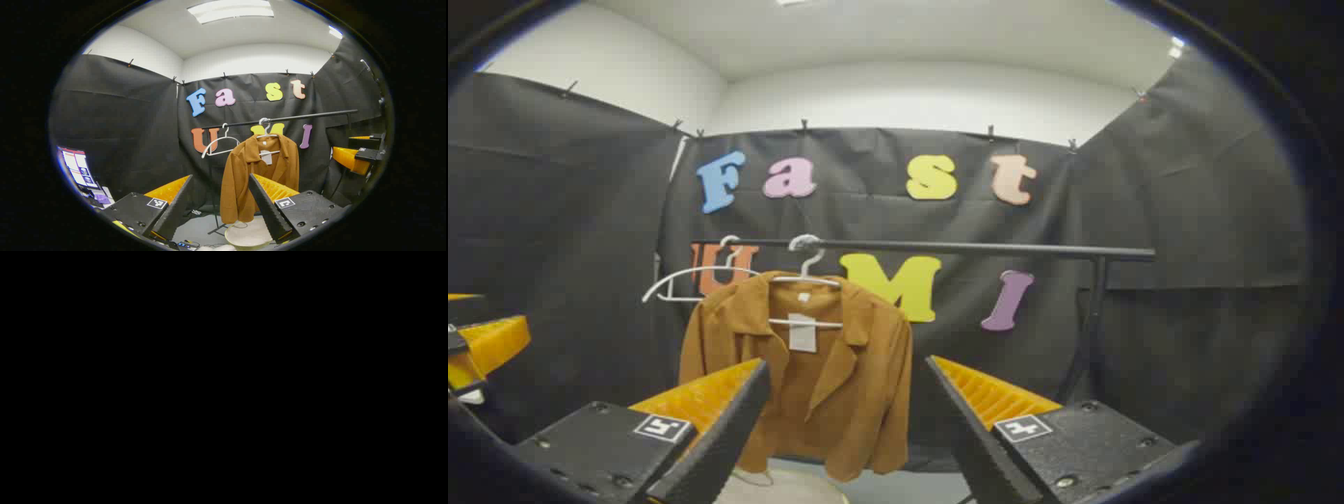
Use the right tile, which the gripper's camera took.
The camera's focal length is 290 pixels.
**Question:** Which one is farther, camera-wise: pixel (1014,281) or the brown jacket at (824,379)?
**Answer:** Pixel (1014,281)

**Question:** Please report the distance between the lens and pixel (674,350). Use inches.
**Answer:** 32.9in

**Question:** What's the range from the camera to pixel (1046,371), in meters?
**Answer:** 0.971m

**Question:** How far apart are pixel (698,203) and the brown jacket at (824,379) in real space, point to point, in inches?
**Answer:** 40.5in

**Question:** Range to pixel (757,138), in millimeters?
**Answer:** 1036mm

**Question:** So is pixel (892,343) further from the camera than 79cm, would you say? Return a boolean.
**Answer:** False

